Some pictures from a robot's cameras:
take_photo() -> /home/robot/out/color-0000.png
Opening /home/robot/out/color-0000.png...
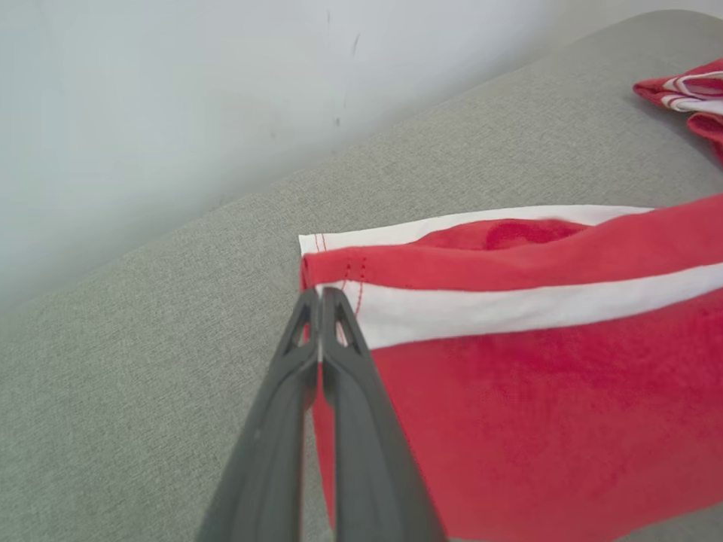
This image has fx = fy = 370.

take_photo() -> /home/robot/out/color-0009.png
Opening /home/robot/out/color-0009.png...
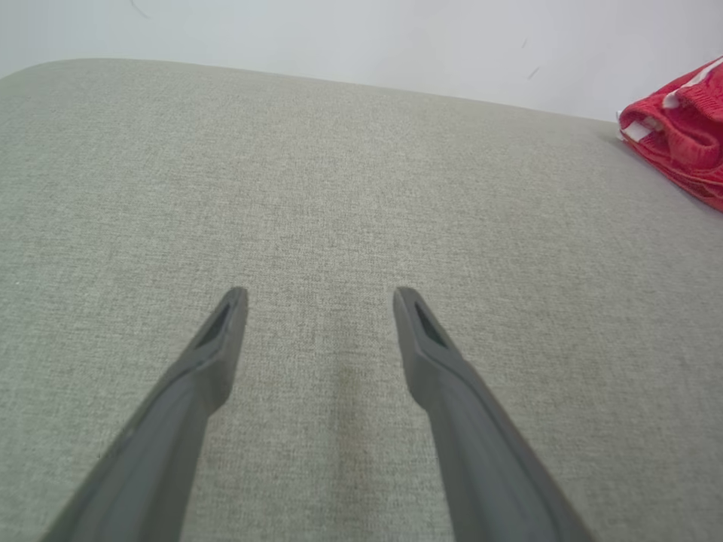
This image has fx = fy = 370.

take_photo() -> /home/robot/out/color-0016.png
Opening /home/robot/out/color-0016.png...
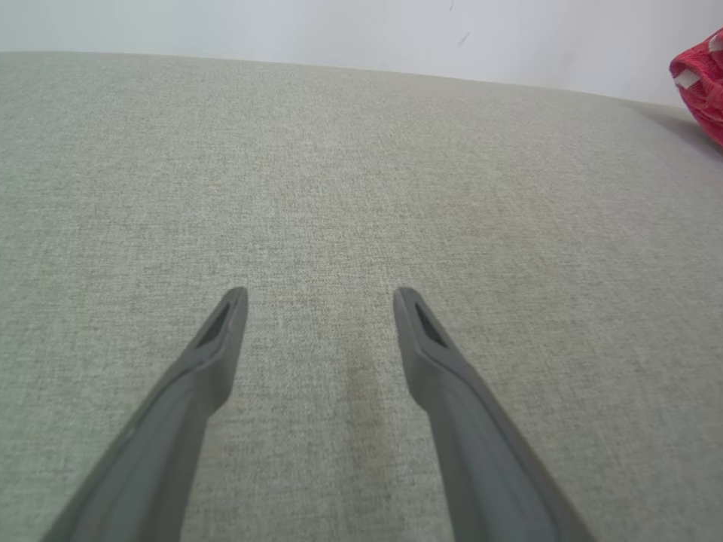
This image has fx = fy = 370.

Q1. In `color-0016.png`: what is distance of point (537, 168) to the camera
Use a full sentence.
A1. Looking through the camera, point (537, 168) is about 23.1 cm away.

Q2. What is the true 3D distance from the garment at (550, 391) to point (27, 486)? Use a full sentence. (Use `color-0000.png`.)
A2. The straight-line distance between the garment at (550, 391) and point (27, 486) is 27.0 cm.

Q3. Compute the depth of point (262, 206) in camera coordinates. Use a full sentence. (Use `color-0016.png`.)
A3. Point (262, 206) sits 16.2 cm from the camera.

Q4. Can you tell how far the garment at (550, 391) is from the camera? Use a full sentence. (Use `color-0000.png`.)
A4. The range from the camera to the garment at (550, 391) is 19.1 cm.

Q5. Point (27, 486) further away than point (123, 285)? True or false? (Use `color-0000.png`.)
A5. False.

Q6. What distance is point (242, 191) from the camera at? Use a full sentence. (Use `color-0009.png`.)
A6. The scene depth at point (242, 191) is 19.5 cm.

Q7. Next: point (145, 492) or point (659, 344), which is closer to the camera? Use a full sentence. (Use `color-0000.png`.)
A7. Between point (145, 492) and point (659, 344), the lens is nearest to point (145, 492).

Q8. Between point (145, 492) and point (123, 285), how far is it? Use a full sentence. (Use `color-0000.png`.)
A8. The distance from point (123, 285) to point (145, 492) is 13.5 cm.

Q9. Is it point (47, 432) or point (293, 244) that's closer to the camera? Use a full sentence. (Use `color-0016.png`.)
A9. Comparing point (47, 432) with point (293, 244), the nearer to the camera is point (47, 432).

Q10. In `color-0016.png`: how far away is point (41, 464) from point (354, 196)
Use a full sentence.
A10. Point (354, 196) and point (41, 464) sit about 15.2 cm from each other.

